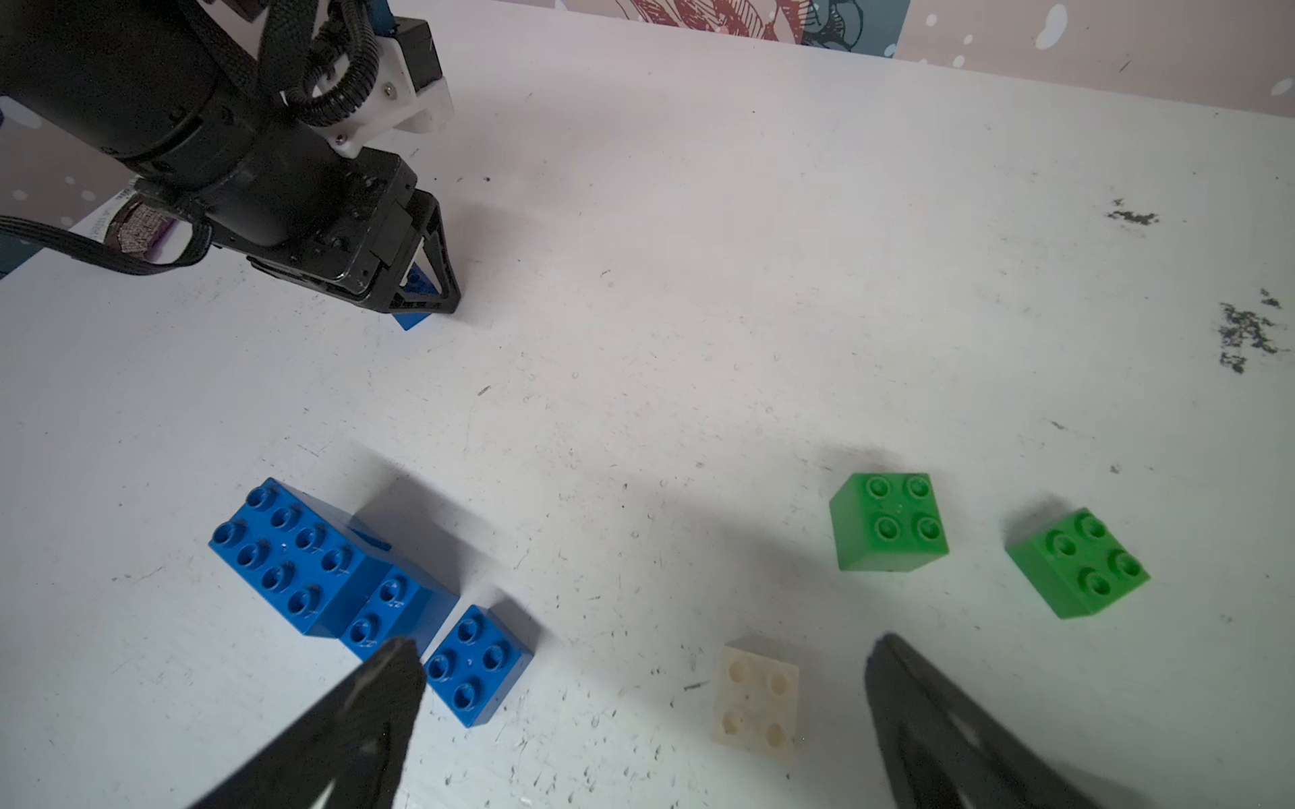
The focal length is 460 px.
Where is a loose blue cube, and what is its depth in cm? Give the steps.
Position in the image: (477, 661)
Edges: (443, 641), (508, 692)
Size in pixels = sqrt((508 - 443)**2 + (692 - 641)**2) = 83 px
Real size ~ 3.5 cm
Distance = focal length * real size / size in pixels = 460 * 3.5 / 83 = 19.4 cm
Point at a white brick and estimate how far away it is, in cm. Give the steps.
Position in the image: (756, 698)
Edges: (714, 695), (798, 707)
Size in pixels = sqrt((798 - 714)**2 + (707 - 695)**2) = 85 px
Real size ~ 3.2 cm
Distance = focal length * real size / size in pixels = 460 * 3.2 / 85 = 17.3 cm
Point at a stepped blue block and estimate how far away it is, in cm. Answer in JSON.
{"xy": [295, 553], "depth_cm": 18.1}
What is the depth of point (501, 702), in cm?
20.2
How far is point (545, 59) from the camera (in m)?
0.459
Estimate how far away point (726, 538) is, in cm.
22.7
